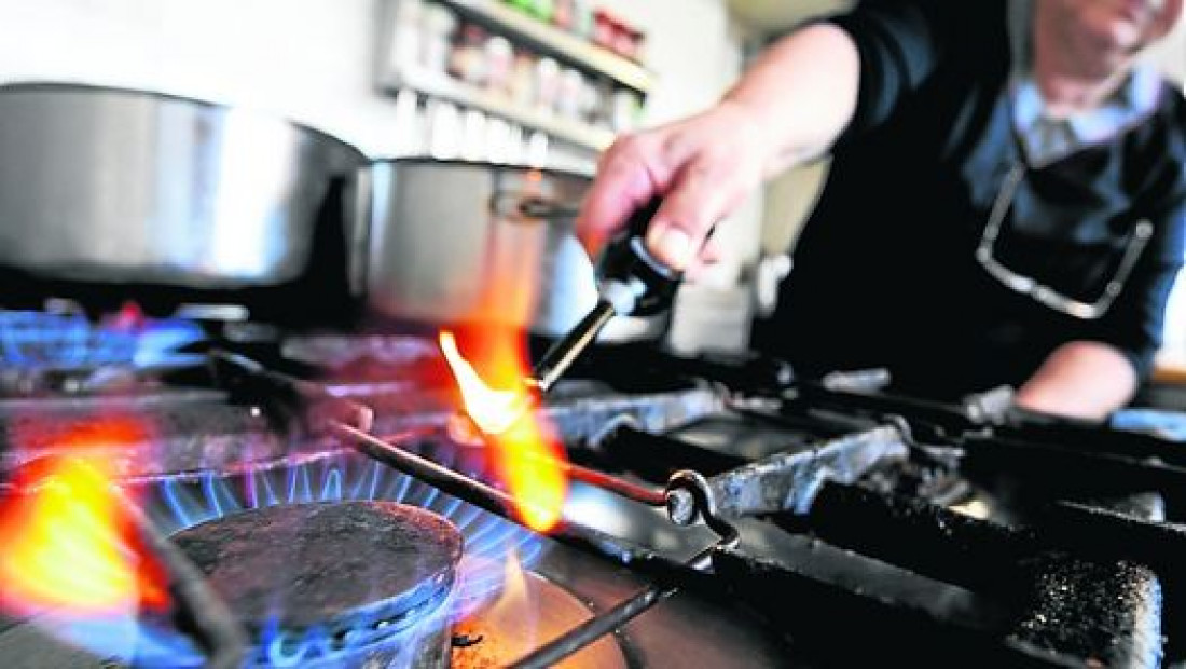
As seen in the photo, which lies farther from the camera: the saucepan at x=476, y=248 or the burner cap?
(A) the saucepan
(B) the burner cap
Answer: A
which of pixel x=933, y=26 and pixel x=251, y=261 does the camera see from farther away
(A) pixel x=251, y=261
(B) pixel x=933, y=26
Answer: B
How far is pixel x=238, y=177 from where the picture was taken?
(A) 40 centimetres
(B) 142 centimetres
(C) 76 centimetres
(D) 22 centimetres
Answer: C
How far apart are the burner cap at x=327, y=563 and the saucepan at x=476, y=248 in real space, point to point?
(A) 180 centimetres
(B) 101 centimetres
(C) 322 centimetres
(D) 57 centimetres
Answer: D
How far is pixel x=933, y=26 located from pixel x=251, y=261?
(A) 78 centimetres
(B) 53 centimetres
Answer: A
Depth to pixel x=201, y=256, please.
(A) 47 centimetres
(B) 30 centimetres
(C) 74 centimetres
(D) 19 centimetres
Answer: C
